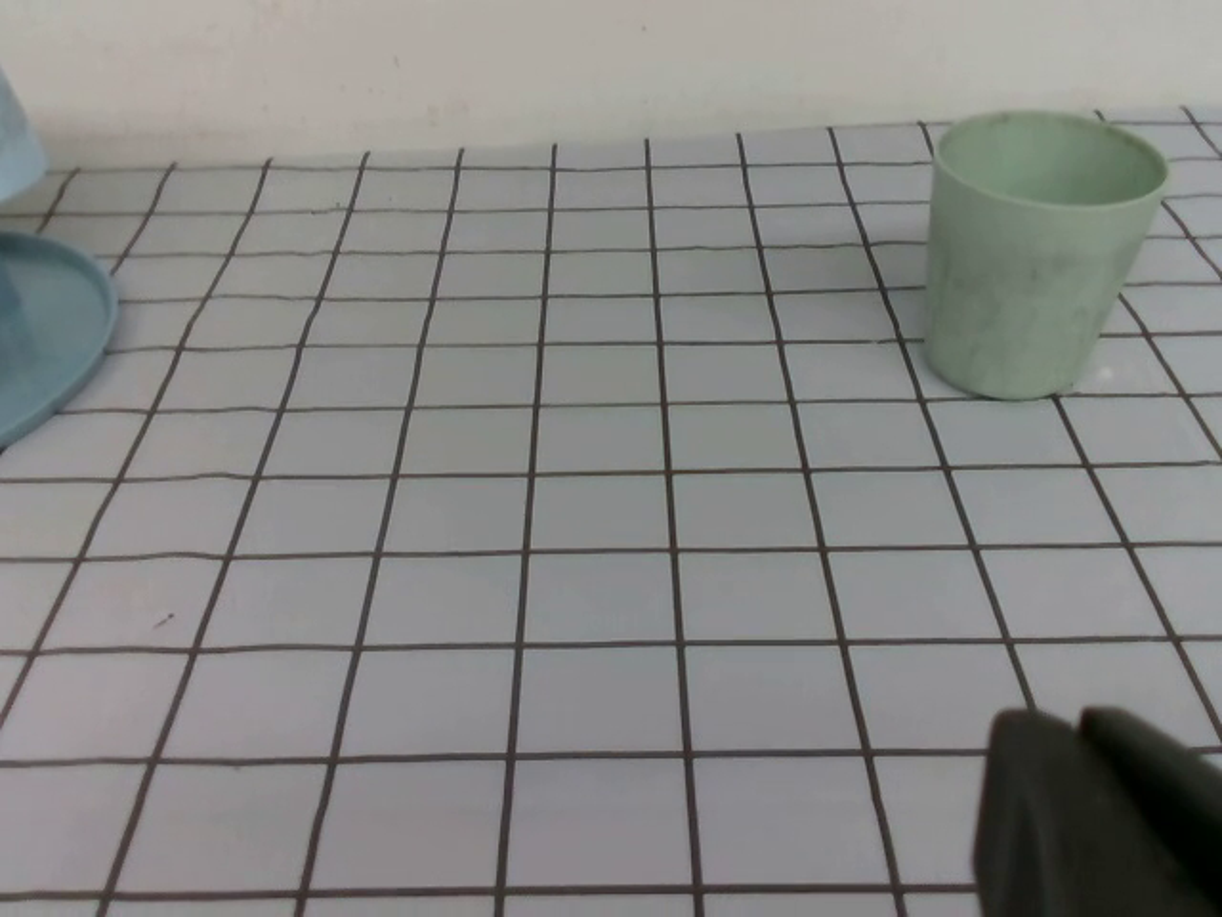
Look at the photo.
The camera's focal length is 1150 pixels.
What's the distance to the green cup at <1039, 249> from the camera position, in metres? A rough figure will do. 0.36
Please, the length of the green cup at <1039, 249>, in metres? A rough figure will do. 0.10
